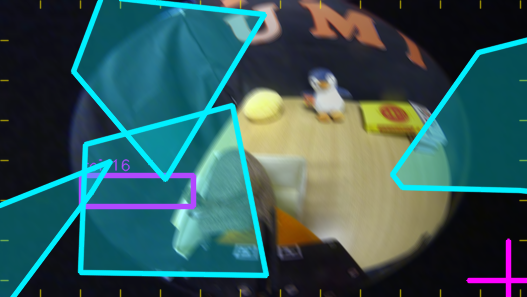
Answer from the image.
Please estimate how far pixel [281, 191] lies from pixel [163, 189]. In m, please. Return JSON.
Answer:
{"result_m": 0.733}
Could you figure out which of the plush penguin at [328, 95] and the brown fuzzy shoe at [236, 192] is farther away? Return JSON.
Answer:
{"result": "plush penguin"}
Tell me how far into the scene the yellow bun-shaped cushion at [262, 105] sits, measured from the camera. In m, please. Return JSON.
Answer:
{"result_m": 0.514}
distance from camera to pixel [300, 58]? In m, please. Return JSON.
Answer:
{"result_m": 0.538}
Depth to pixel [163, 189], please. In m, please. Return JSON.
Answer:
{"result_m": 0.628}
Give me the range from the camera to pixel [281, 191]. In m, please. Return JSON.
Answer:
{"result_m": 0.319}
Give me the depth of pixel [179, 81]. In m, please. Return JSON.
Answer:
{"result_m": 0.670}
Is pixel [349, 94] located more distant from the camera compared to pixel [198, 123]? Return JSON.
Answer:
{"result": false}
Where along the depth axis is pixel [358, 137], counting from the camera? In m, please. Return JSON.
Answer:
{"result_m": 0.403}
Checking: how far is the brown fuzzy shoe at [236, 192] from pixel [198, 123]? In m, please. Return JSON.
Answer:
{"result_m": 0.948}
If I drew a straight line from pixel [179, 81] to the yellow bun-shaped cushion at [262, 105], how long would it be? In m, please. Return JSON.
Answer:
{"result_m": 0.646}
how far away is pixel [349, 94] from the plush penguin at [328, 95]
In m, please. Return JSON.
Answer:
{"result_m": 0.089}
